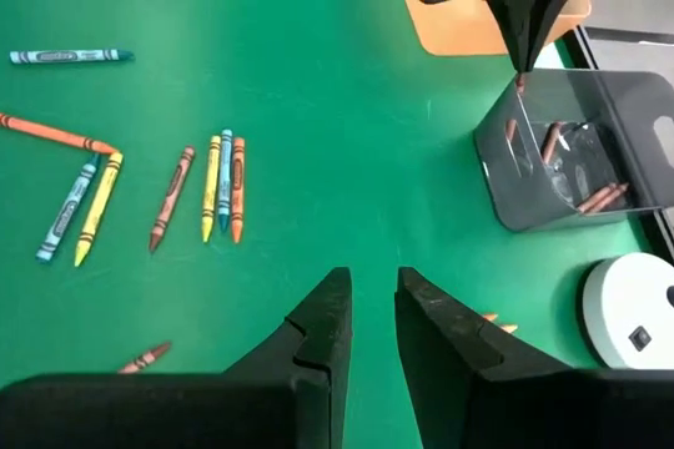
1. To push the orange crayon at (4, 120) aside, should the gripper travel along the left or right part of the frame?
left
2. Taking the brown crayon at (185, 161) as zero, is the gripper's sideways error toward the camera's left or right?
right
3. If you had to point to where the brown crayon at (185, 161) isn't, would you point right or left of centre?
right
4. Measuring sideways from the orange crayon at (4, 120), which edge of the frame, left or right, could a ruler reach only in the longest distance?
right
